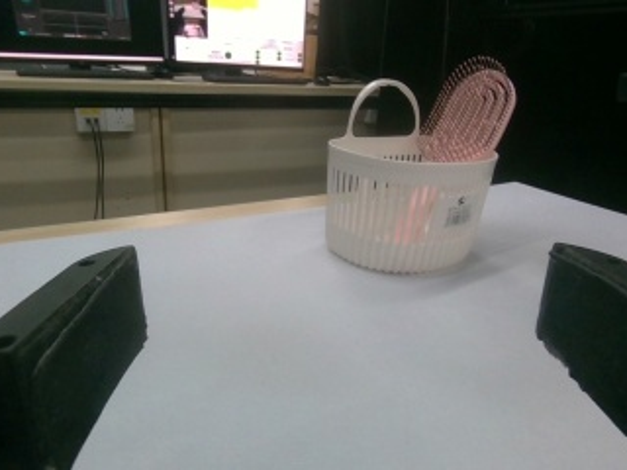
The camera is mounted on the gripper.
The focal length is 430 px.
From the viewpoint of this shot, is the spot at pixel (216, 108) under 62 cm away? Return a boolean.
False
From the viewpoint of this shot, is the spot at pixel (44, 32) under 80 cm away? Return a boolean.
False
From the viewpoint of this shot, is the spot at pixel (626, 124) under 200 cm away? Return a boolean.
True
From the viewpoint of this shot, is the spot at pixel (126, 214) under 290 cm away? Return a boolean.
True
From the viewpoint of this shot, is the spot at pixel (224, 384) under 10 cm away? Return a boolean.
False
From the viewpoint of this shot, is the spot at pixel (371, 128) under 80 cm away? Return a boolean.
False
